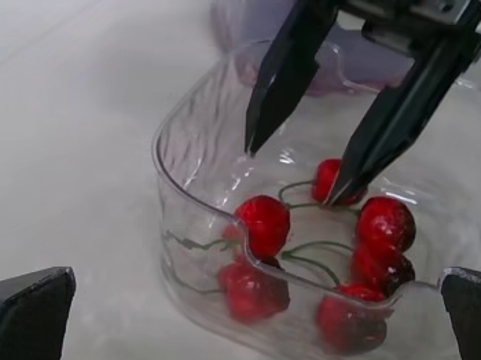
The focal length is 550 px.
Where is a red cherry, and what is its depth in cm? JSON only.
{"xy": [386, 220], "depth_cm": 27.2}
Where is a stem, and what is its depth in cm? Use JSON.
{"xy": [285, 254], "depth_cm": 27.9}
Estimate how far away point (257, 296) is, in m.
0.235
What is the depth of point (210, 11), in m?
0.474
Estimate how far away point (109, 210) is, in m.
0.281
